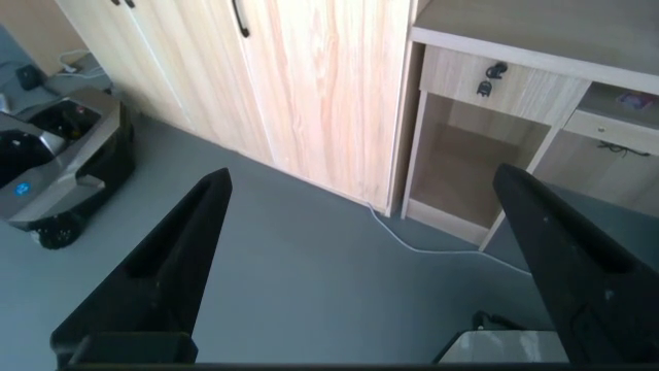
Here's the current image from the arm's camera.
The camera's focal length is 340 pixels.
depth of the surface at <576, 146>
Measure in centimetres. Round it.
approximately 98 cm
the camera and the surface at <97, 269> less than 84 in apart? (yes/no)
yes
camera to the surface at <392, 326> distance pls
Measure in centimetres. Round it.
approximately 88 cm
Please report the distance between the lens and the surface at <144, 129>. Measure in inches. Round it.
approximately 53 in
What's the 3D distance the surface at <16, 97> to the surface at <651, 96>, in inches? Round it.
approximately 83 in
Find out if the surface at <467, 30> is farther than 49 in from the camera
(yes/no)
no
